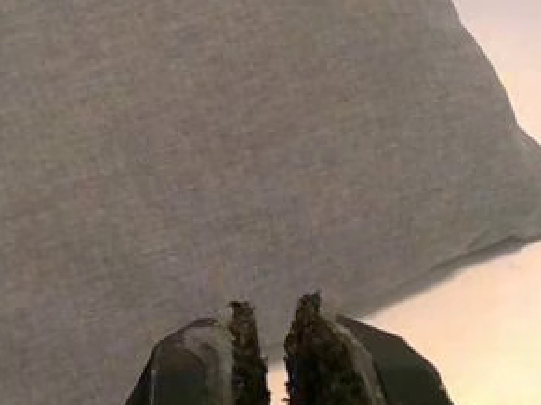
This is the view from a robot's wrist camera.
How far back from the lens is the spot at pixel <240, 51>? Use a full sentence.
The range from the camera to the spot at pixel <240, 51> is 24.9 cm.
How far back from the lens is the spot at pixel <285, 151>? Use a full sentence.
The range from the camera to the spot at pixel <285, 151> is 24.9 cm.
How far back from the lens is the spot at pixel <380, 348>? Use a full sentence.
The range from the camera to the spot at pixel <380, 348> is 8.6 cm.
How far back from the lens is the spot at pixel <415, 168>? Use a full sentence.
The range from the camera to the spot at pixel <415, 168> is 27.2 cm.
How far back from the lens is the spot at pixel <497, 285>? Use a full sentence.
The range from the camera to the spot at pixel <497, 285> is 32.2 cm.
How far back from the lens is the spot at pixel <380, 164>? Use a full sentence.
The range from the camera to the spot at pixel <380, 164> is 26.4 cm.
